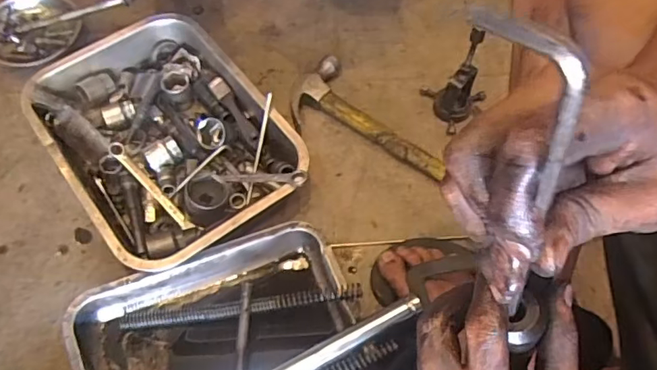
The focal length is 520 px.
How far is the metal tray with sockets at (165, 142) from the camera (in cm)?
69.8
